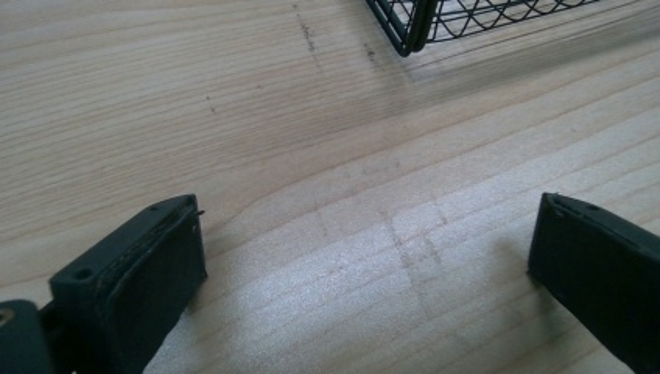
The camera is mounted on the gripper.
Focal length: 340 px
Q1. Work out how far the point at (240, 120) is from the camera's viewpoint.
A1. 0.121 metres

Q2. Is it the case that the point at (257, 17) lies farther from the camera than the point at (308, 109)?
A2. yes

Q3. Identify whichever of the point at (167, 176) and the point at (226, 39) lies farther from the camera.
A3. the point at (226, 39)

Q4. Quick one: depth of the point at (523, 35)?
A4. 0.137 metres

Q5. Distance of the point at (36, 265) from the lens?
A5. 0.100 metres

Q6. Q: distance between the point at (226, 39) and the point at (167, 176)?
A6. 0.064 metres

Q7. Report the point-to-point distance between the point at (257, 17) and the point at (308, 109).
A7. 0.054 metres

